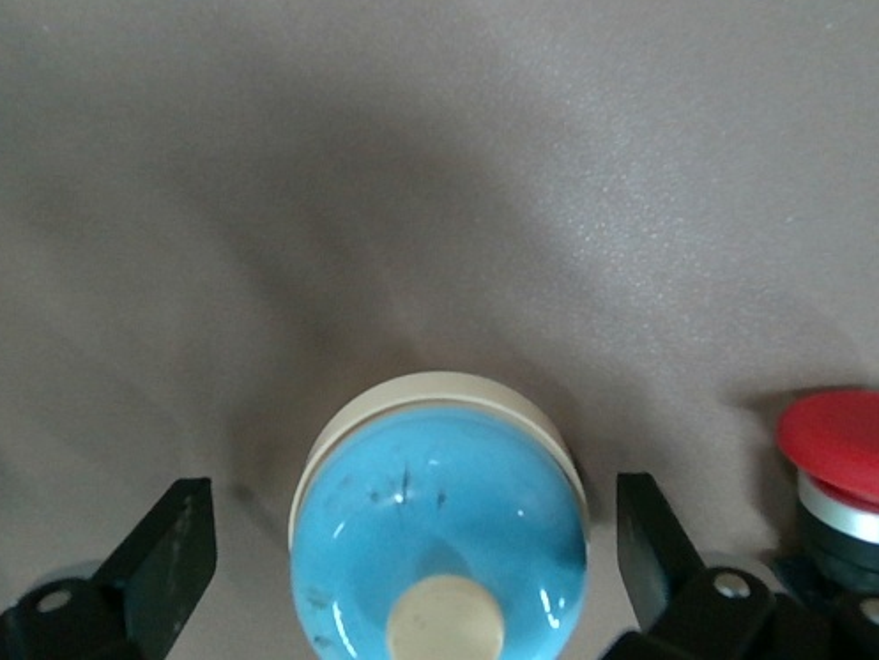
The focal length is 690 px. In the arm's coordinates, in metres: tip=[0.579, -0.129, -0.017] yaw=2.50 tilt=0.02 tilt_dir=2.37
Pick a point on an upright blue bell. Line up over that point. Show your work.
Upright blue bell: pixel (437, 517)
Where the gripper would land: (415, 487)
Gap right in the image ≈ 0.007 m
Gap up in the image ≈ 0.016 m, after correcting for the viewing angle (in raw pixels, the point is below the landing spot)
Image right, in the arm's axes = (cos(yaw), sin(yaw)) = (cos(2.50), sin(2.50)) = (-0.801, 0.598)
Image up, in the arm's axes = (-sin(yaw), cos(yaw)) = (-0.598, -0.801)
Move = gap right * image right + gap up * image up = 0.007 * (-0.801, 0.598) + 0.016 * (-0.598, -0.801) = (-0.015, -0.009) m
Goal = tip + move = (0.579, -0.129) + (-0.015, -0.009) = (0.564, -0.138) m
Length of the move = sqrt((-0.015)^2 + (-0.009)^2) = 0.017 m
Lined up before moving (within 0.02 m)? 0.017 < 0.02, so yes
